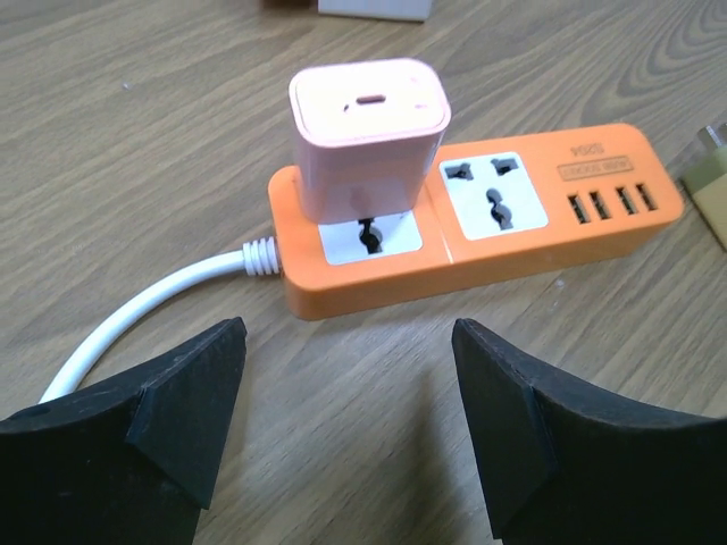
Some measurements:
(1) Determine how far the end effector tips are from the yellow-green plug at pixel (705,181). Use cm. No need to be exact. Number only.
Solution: 18
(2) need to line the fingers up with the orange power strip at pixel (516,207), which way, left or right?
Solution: right
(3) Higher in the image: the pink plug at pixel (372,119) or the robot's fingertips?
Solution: The pink plug at pixel (372,119)
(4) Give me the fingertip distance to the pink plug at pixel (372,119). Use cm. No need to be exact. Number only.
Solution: 7
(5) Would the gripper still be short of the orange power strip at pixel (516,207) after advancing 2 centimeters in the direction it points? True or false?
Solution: True
